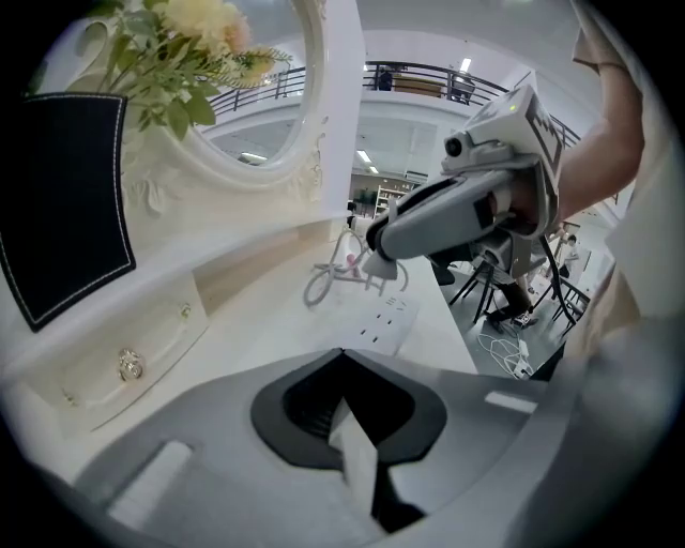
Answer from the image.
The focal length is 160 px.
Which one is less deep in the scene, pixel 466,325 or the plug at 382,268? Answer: The plug at 382,268.
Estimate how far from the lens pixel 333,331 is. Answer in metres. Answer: Approximately 0.174 m.
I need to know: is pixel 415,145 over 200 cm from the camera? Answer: Yes.
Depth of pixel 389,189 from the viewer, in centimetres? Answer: Approximately 447.6 cm.
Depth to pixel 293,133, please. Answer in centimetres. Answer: Approximately 38.5 cm.
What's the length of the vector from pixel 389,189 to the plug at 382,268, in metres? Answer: Approximately 5.197 m.
